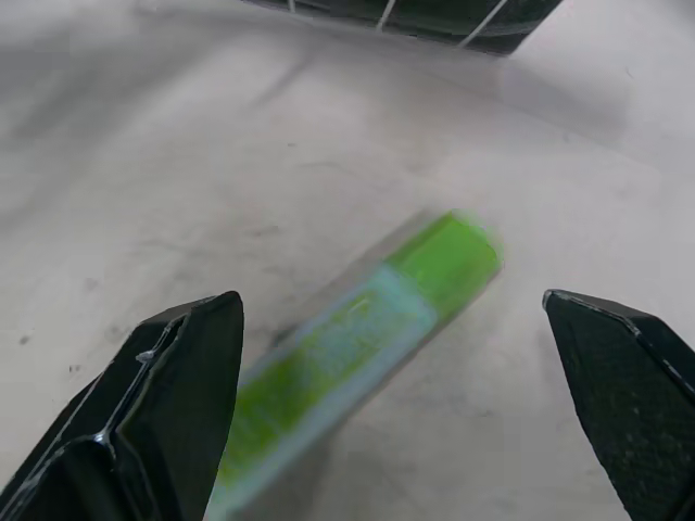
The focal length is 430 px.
From the lens, point (361,491) is about 4 inches away.
A string stretched from the light-green highlighter near (358,338) to point (548,136) would measure 5 inches.
Of the light-green highlighter near (358,338) and point (548,136), the one nearer the lens is the light-green highlighter near (358,338).
Comparing point (297,385) with point (95,182), the object at greater depth is point (95,182).
From where the picture was taken, point (213,339) is about 3 inches away.
Measured from the camera, point (293,84) is 7 inches away.
